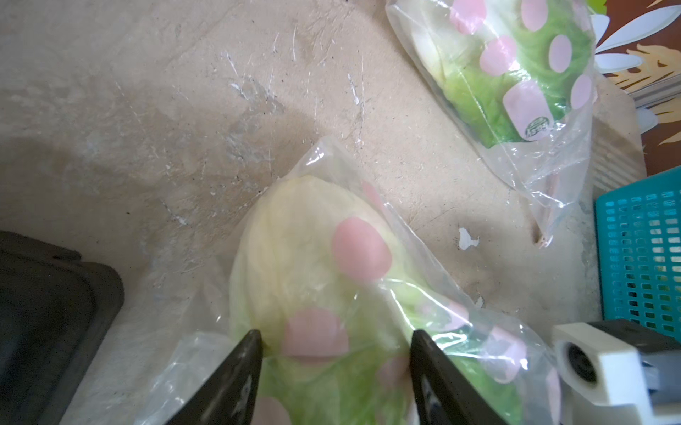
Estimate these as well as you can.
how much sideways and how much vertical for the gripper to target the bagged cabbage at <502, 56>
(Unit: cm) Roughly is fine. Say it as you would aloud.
thirteen centimetres right / ten centimetres up
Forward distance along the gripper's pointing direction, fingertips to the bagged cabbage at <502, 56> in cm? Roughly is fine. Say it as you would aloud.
fifteen centimetres
